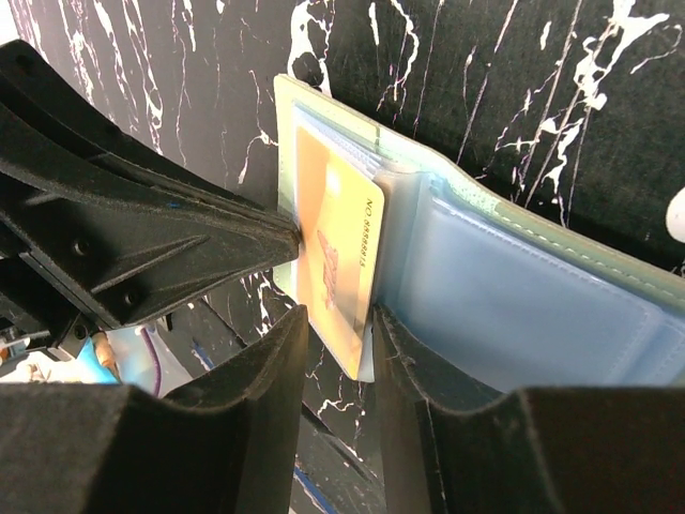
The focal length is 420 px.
Input: The point at (502,202) closer than 4 cm to the lens? Write 1 for yes and 0 for no.
Output: 0
Input: How far from the point at (413,72) is the point at (156,17)? I need it in cm.
Output: 17.8 cm or so.
Input: depth check: the point at (516,21) vs the point at (156,17), which is farther
Output: The point at (156,17) is deeper.
Input: Which sits closer to the camera, the point at (665,28) or the point at (413,72), in this frame?
Output: the point at (665,28)
Input: what's the real distance the point at (516,21) to the point at (502,202)
I need it in cm.
Output: Around 4.1 cm, point to point.
Input: How far off is the point at (556,54) from the point at (665,28)? I need it in cm.
Output: It's about 1.9 cm.
